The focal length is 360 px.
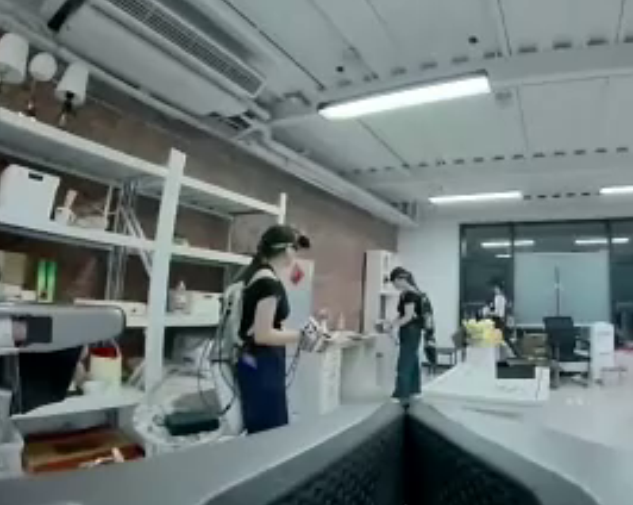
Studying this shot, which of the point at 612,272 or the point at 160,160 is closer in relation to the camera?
the point at 160,160

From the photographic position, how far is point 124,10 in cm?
170.2

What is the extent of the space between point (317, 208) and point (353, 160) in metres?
0.75

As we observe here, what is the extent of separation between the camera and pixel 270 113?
3.17 metres

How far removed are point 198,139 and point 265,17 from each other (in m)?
1.29

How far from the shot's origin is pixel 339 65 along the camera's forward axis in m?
2.48

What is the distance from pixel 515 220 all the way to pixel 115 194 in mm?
4692

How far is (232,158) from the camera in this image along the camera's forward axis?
3.35 metres

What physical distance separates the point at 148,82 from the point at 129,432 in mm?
2287

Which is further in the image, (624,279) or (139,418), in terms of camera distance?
(624,279)

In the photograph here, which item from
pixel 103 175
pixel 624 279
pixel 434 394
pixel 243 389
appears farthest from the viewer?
pixel 624 279

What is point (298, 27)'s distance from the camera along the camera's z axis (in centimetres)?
212.3

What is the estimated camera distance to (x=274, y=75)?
8.923ft

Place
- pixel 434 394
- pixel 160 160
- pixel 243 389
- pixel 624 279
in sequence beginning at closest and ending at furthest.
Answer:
pixel 434 394
pixel 243 389
pixel 160 160
pixel 624 279

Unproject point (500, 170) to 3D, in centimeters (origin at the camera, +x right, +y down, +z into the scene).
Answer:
(211.9, -95.4, 371.4)

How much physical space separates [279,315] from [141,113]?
75.06 inches

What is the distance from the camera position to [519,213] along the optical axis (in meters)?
4.47

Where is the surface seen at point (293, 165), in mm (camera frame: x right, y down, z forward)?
(-244, -870, 3614)

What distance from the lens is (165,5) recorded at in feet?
5.88

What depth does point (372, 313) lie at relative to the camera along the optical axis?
5.18 meters

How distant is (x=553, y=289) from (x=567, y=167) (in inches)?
73.13

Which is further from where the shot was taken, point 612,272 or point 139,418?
point 612,272

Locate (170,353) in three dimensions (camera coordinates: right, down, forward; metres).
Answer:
(-1.077, 0.732, 2.624)
